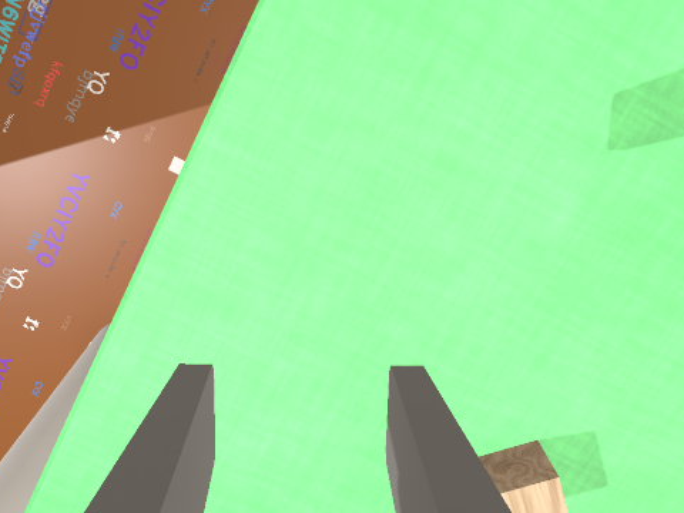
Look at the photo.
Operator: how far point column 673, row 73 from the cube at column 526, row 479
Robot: ~5.9 in
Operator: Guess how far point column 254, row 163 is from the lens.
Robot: Point column 254, row 163 sits about 9.8 in away.
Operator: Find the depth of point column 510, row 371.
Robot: It's 10.8 in away.
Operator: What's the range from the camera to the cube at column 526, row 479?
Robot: It's about 10.3 in away.
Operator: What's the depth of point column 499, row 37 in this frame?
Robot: Point column 499, row 37 sits about 9.5 in away.
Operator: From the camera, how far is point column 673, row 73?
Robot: That's 9.7 in.
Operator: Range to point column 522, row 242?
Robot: Around 10.3 in.
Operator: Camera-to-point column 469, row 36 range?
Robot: Roughly 9.5 in from the viewpoint.
